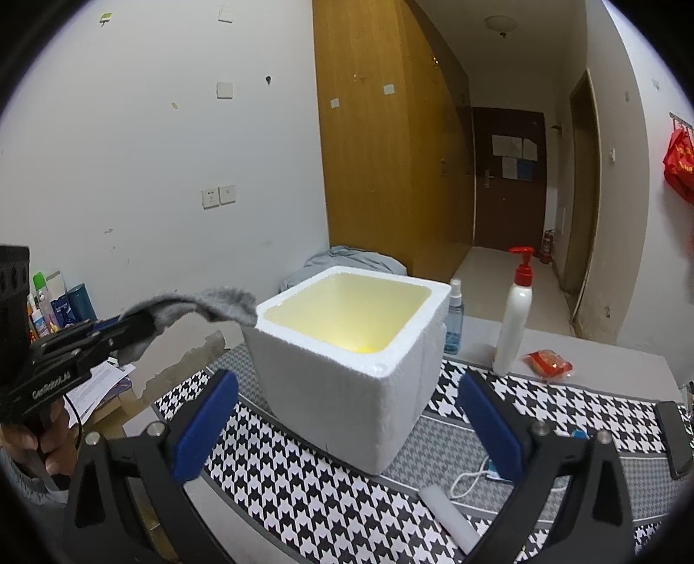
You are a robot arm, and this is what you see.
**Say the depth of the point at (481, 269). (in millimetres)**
2751 mm

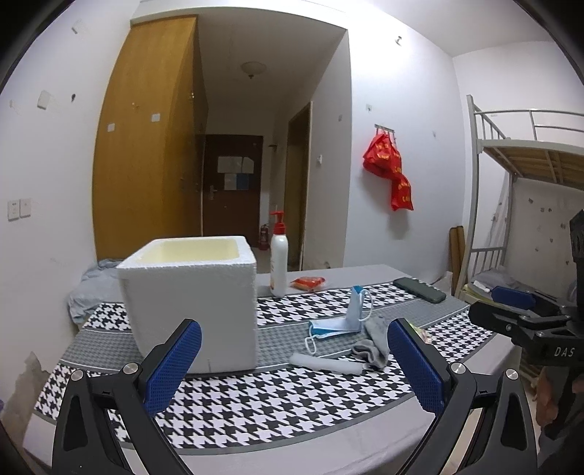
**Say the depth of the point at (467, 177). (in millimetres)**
1896 mm

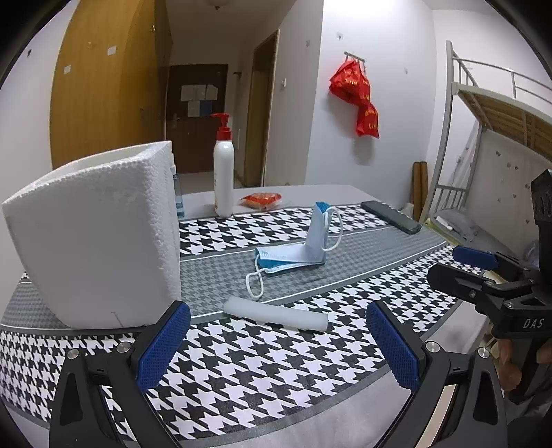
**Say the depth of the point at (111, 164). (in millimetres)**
102 mm

